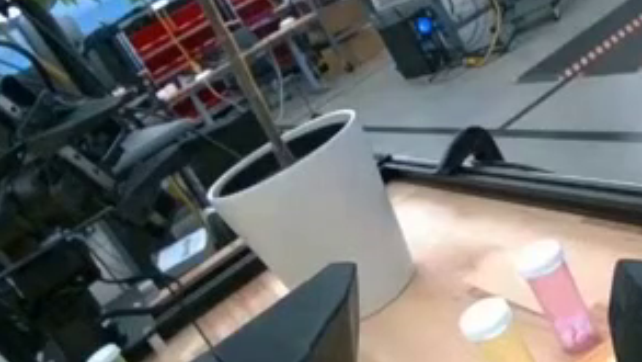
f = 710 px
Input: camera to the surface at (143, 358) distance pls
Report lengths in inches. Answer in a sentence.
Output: The camera is 30.1 inches from the surface at (143, 358).
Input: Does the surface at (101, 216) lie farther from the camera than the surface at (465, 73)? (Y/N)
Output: N
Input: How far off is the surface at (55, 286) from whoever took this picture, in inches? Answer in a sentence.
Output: I'd estimate 28.8 inches.
